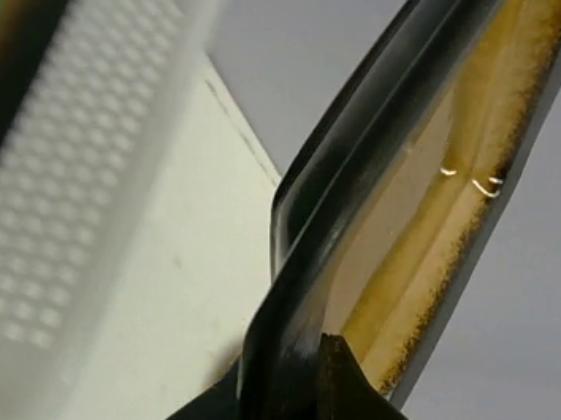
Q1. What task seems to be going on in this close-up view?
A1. Unclear; possibly handling a glossy dark-edged object

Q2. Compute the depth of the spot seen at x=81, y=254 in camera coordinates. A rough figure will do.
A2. 30 centimetres

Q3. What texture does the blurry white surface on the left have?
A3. Rows of small raised bumps

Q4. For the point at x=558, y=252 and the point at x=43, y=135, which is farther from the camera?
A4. the point at x=558, y=252

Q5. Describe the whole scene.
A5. A glossy black-edged object with a yellowish-brown, dark-speckled strip runs diagonally across the right side of the view. On the left is a blurry white surface covered in small raised bumps, with a plain off-white panel between them. The background is a plain grey.

